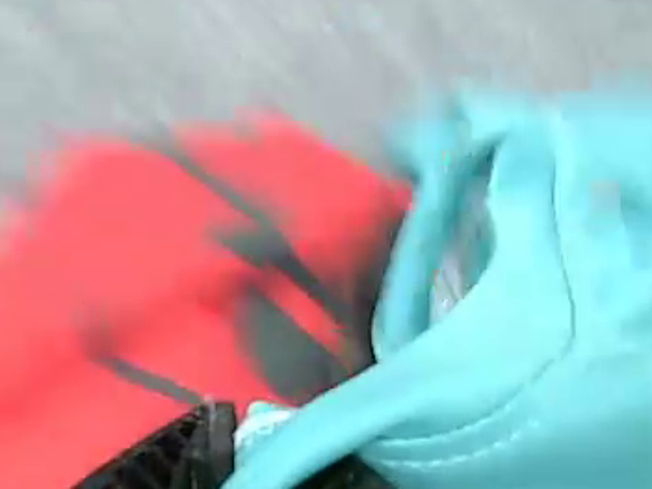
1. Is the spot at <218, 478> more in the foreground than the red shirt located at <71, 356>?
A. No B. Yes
B.
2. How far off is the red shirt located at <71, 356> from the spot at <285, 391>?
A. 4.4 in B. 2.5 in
B.
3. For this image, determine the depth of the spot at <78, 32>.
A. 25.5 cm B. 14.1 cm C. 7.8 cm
A.
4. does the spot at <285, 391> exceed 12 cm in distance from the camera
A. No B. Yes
B.
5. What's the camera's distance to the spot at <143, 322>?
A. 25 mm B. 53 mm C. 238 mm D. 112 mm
C.
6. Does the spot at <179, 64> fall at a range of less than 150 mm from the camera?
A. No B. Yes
A.
